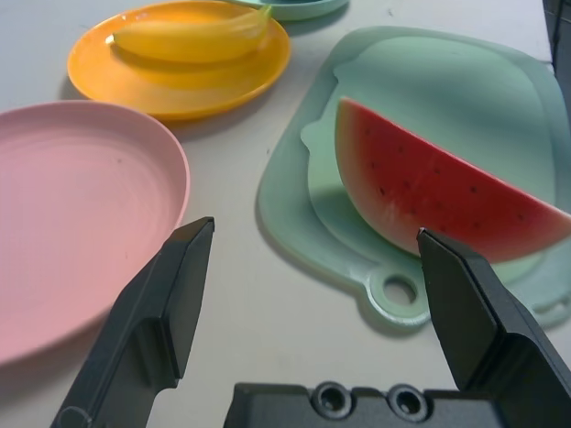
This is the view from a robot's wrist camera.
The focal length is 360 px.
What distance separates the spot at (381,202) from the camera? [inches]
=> 7.8 in or so.
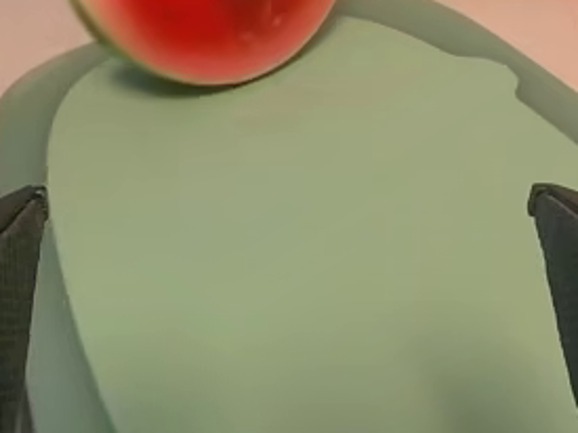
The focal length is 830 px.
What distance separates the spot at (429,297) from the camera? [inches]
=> 9.4 in or so.
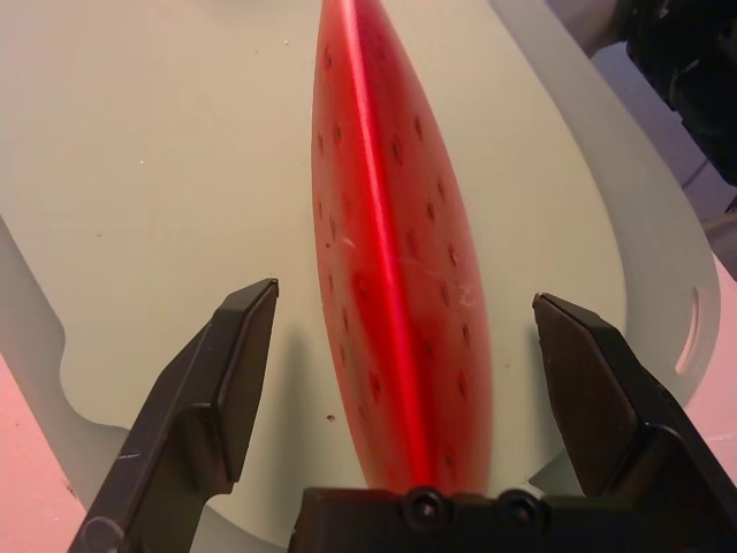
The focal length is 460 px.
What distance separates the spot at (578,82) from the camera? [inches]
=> 6.8 in or so.
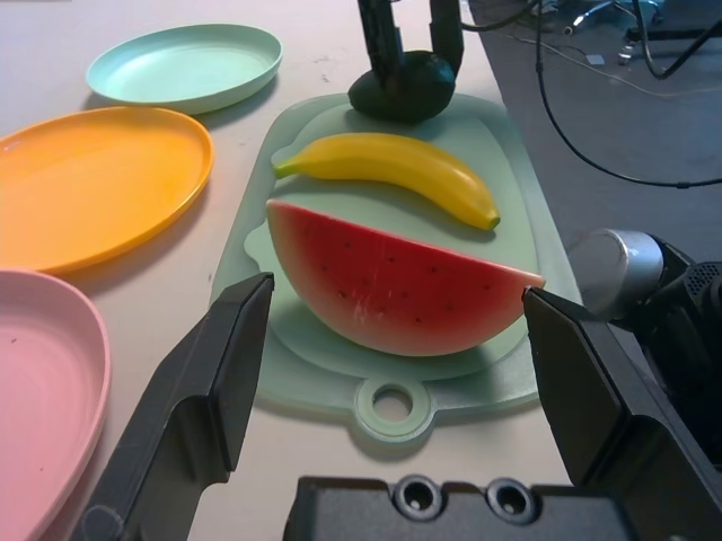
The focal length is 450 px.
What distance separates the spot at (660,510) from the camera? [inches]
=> 2.9 in or so.
